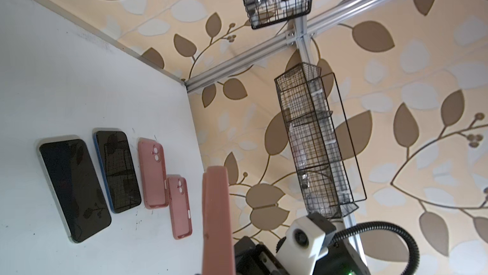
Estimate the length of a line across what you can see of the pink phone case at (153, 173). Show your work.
Actual size ≈ 15.4 cm
Endpoints: (149, 139), (157, 207)
Size in the image = √((157 - 149)² + (207 - 139)²) = 68 px
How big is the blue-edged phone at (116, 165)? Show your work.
Actual size ≈ 14.6 cm
Endpoints: (108, 131), (127, 209)
Size in the image = √((127 - 108)² + (209 - 131)²) = 80 px
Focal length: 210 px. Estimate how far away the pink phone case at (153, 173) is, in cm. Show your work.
Distance from the camera = focal length · actual size / size in the image = 210 · 15.4 / 68 = 47.6 cm
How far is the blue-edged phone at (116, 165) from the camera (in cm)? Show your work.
Distance from the camera = focal length · actual size / size in the image = 210 · 14.6 / 80 = 38.3 cm
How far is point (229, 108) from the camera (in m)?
0.78
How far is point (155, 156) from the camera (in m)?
0.53
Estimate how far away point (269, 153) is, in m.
0.73
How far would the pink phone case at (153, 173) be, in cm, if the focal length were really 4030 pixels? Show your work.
Distance from the camera = focal length · actual size / size in the image = 4030 · 15.4 / 68 = 912.7 cm
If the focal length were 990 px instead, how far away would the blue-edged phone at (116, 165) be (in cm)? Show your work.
Distance from the camera = focal length · actual size / size in the image = 990 · 14.6 / 80 = 180.7 cm
